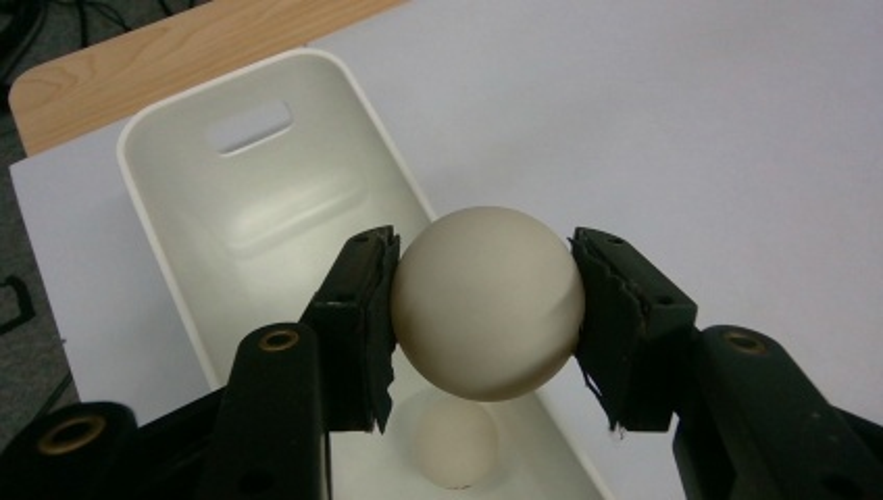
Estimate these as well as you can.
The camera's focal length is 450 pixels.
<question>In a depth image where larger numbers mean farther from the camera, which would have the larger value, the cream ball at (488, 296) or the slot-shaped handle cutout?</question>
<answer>the slot-shaped handle cutout</answer>
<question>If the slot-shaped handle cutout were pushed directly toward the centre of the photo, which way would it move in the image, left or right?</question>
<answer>right</answer>
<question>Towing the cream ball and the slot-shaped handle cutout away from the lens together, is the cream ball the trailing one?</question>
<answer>yes</answer>
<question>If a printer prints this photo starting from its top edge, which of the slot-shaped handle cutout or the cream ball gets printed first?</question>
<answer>the slot-shaped handle cutout</answer>
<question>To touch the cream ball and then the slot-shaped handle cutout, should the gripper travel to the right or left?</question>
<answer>left</answer>
